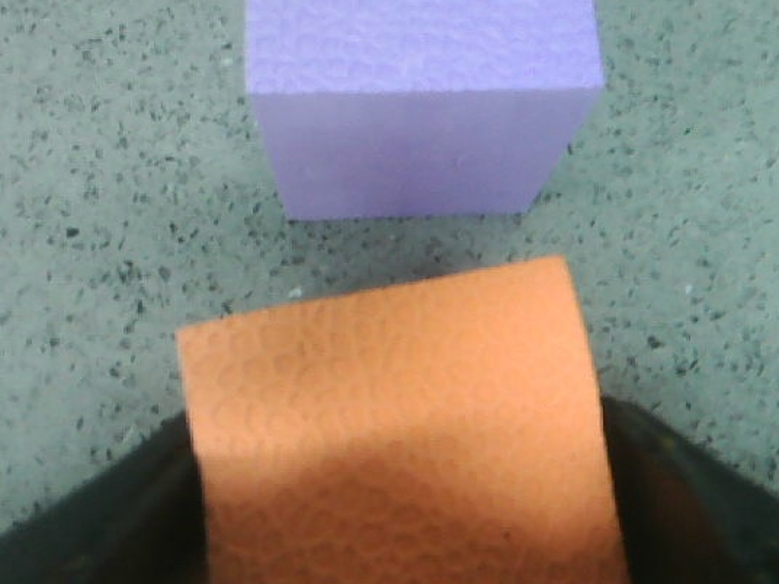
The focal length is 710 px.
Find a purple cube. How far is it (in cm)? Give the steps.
Position in the image: (412, 95)
Opposite edges: (250, 95), (598, 95)
Apparent span = 598 - 250 = 348 px
Actual span ~ 5.9 cm
Distance from the camera = focal length * actual span / apparent span = 710 * 5.9 / 348 = 12.0 cm
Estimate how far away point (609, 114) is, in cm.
18.6
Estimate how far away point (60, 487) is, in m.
0.155
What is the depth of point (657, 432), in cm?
9.7
